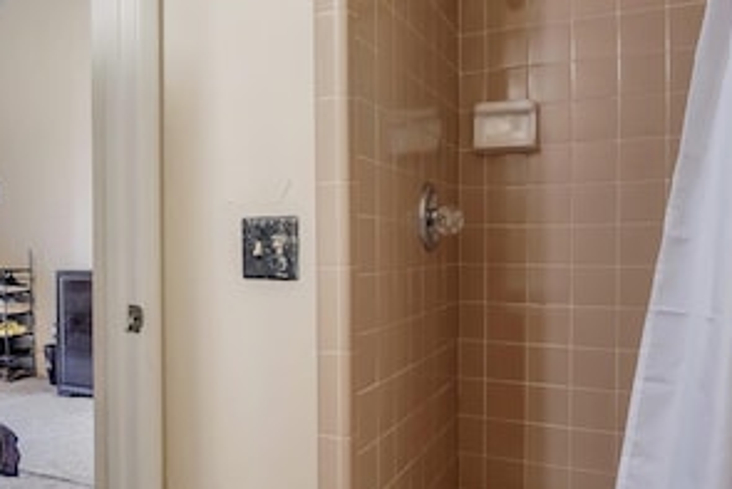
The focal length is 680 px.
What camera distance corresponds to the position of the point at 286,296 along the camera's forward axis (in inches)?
50.4

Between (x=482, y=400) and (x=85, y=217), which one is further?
(x=85, y=217)

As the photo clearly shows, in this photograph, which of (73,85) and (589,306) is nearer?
(589,306)

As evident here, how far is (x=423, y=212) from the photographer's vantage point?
1.72m

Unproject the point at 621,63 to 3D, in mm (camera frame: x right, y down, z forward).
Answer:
(667, -483, 2039)

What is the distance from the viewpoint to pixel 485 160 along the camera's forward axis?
7.07ft

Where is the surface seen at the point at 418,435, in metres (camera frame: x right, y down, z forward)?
(0.12, 0.48, 1.71)

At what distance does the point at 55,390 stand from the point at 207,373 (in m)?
4.17

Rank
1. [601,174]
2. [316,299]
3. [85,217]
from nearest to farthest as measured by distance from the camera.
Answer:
[316,299] → [601,174] → [85,217]

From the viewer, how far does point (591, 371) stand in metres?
2.04

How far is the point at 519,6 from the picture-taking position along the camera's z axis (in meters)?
2.13

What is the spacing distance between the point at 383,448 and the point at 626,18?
1.36 meters

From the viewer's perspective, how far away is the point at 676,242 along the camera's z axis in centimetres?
133

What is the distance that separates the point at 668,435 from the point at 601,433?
760mm

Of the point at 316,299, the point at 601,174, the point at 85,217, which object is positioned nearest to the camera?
the point at 316,299

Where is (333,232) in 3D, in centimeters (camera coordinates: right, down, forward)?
(-7, -2, 124)

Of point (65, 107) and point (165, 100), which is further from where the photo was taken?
point (65, 107)

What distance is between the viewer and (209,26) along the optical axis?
1343mm

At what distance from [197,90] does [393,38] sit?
1.47 feet

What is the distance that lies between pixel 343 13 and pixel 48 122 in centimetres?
487

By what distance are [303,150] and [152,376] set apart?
0.54m

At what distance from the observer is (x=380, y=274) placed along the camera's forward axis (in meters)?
1.41

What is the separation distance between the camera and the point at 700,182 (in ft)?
4.35
